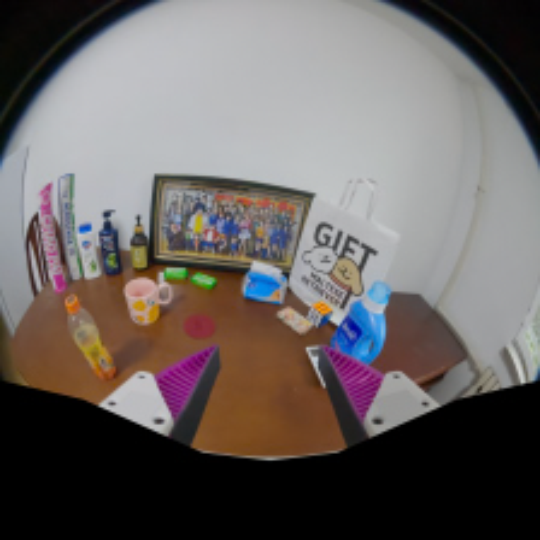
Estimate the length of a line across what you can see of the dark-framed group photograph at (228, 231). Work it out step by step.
Actual size ~ 32.9 cm
Opposite edges: (225, 269), (233, 182)
Size in the image = sqrt((233 - 225)**2 + (269 - 182)**2) = 87 px
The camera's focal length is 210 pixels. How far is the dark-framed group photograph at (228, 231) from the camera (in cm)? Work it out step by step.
Depth = focal length * actual size / size in the image = 210 * 32.9 / 87 = 79.4 cm
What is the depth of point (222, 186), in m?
0.711
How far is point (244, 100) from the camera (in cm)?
60.3
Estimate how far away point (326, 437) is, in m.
0.319
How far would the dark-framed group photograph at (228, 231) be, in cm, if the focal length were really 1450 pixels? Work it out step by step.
Depth = focal length * actual size / size in the image = 1450 * 32.9 / 87 = 548.3 cm
